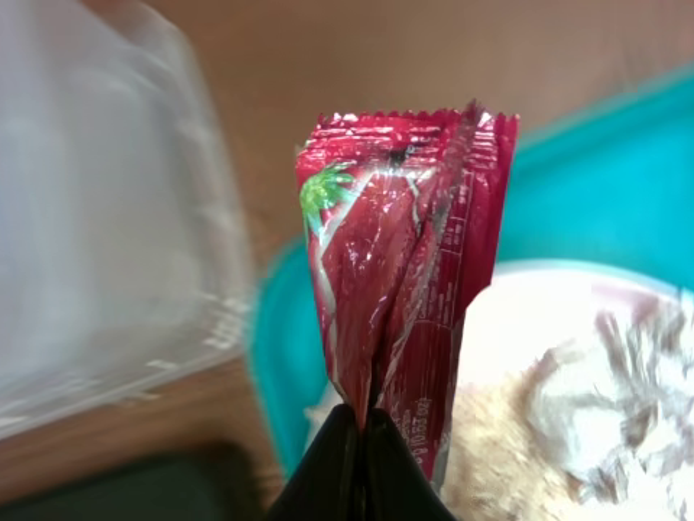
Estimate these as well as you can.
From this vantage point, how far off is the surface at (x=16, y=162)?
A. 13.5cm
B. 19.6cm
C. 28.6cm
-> C
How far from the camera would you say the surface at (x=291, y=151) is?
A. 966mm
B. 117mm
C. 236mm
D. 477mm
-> C
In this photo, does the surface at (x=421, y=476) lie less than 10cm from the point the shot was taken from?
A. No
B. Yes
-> B
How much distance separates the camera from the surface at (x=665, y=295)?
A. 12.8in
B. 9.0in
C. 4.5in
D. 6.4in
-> D
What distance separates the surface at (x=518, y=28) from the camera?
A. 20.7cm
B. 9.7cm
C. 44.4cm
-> A
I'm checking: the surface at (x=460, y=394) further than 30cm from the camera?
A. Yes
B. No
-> B
